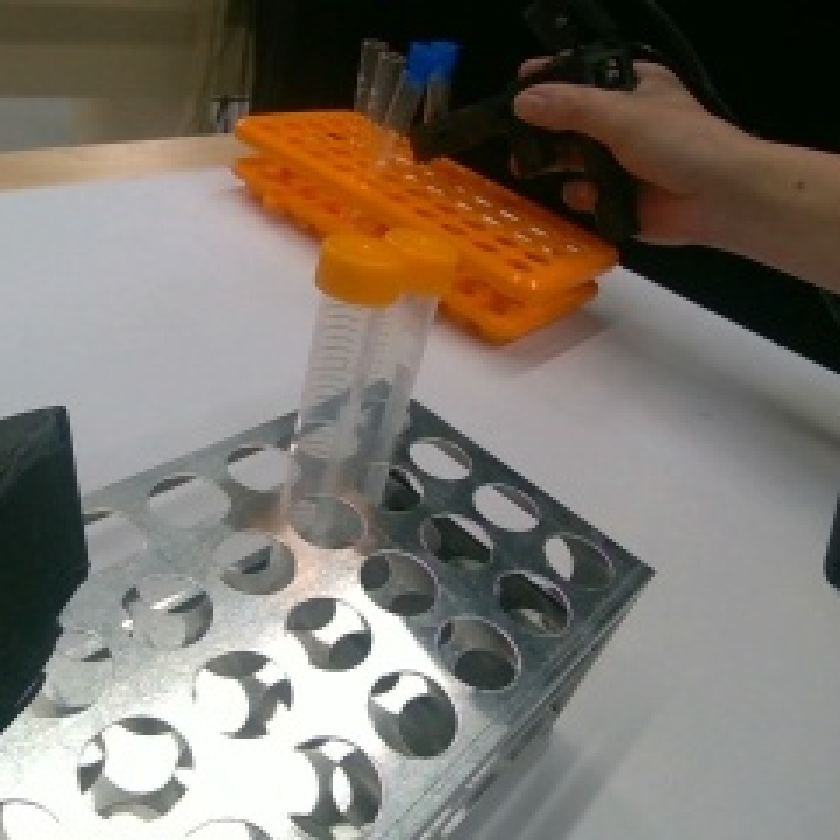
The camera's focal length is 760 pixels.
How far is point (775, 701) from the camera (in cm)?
27.7
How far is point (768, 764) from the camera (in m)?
0.25
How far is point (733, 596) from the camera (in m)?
0.32
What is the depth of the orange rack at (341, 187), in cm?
48.7
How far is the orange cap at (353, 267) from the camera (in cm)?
18.1
